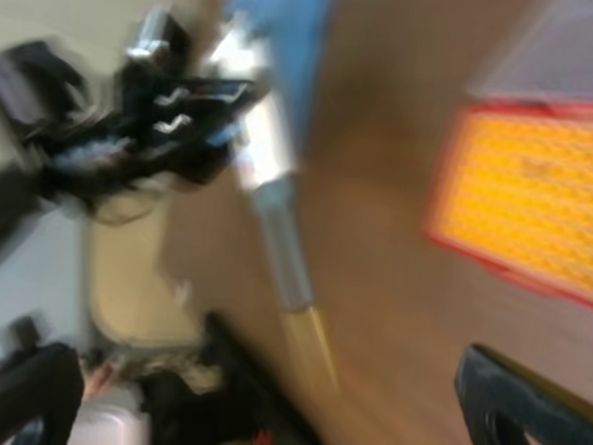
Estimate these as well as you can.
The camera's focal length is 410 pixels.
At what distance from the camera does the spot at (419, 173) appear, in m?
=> Looks like 0.363 m.
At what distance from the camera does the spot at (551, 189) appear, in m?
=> Looks like 0.216 m.
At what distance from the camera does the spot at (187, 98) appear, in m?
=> Looks like 0.280 m.
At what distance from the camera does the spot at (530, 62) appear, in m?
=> Looks like 0.292 m.
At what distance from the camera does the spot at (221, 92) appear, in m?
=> Looks like 0.279 m.
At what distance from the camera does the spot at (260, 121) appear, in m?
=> Looks like 0.274 m.
